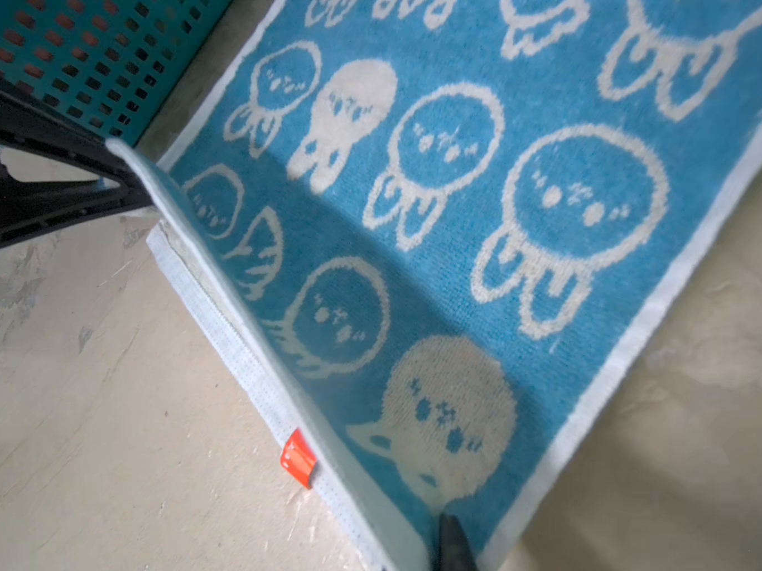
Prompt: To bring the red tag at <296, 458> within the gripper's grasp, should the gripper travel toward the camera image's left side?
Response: Yes.

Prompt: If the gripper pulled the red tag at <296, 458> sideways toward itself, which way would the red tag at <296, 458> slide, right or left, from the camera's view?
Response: Right.

